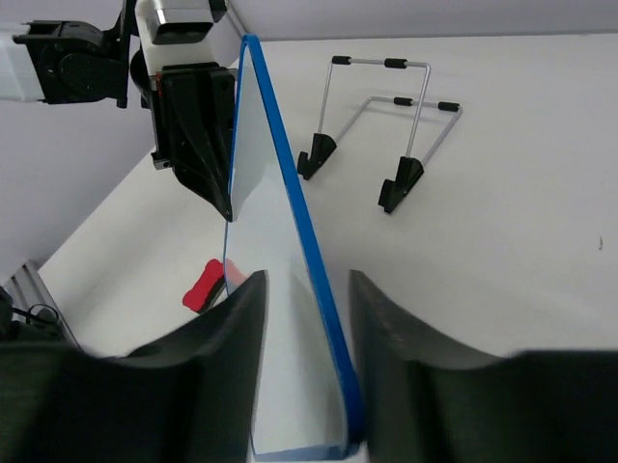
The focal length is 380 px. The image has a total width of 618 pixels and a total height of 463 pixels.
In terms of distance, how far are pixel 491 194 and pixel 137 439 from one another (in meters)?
0.423

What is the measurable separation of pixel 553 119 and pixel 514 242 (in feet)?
0.561

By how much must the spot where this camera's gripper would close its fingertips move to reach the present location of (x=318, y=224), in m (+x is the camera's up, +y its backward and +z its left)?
(0.033, -0.336, -0.012)

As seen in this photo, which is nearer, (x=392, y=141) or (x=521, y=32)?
(x=392, y=141)

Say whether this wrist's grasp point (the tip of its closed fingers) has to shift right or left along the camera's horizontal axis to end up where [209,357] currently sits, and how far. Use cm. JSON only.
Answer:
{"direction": "left", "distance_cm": 1.7}

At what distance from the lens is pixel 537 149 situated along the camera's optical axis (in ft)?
1.343

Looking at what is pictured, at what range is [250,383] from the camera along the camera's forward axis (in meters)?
0.101

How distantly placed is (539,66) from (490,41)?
0.101 meters

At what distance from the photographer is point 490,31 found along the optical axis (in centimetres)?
57.7

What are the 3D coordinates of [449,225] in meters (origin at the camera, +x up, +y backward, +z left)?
(0.012, -0.403, -0.150)

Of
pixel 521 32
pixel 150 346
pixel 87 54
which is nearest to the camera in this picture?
pixel 150 346

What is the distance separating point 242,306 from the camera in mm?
102

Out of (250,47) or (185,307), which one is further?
(185,307)

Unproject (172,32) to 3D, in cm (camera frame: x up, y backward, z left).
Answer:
(15.7, -28.7, 10.6)

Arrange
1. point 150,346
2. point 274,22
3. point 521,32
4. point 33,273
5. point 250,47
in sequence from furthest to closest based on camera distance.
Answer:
point 274,22, point 33,273, point 521,32, point 250,47, point 150,346

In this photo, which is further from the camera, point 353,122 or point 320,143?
point 353,122

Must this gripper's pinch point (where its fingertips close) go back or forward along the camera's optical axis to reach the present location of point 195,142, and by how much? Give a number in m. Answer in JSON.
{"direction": "forward", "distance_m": 0.174}

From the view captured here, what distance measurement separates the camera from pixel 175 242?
23.49 inches

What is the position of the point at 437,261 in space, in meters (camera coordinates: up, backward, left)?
(-0.026, -0.385, -0.131)

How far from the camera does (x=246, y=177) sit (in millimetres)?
253

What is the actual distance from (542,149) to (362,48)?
0.408m

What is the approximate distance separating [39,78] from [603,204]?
52.6 centimetres

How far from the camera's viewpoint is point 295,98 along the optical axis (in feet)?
2.251

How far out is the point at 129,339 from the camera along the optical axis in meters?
0.518

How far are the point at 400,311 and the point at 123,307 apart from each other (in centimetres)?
56.1

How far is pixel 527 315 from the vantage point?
321 mm

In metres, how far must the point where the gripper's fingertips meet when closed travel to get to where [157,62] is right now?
0.252
